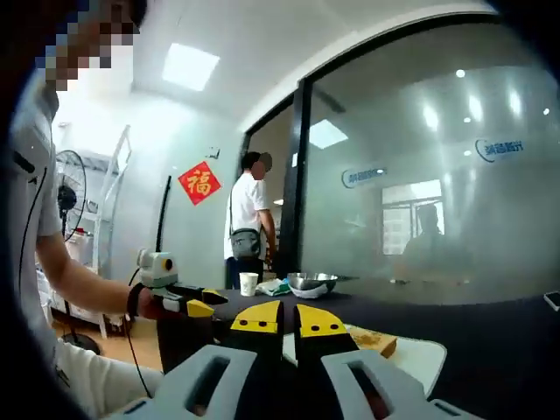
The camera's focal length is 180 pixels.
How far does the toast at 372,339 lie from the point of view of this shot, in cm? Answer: 23.0 centimeters.
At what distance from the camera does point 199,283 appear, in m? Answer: 1.518 meters.
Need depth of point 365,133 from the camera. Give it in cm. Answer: 80.2 centimeters.
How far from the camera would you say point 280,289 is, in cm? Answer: 71.7 centimeters.
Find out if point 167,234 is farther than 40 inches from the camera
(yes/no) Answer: Yes.
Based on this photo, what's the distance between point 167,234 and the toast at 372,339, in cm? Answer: 171.8 centimeters.
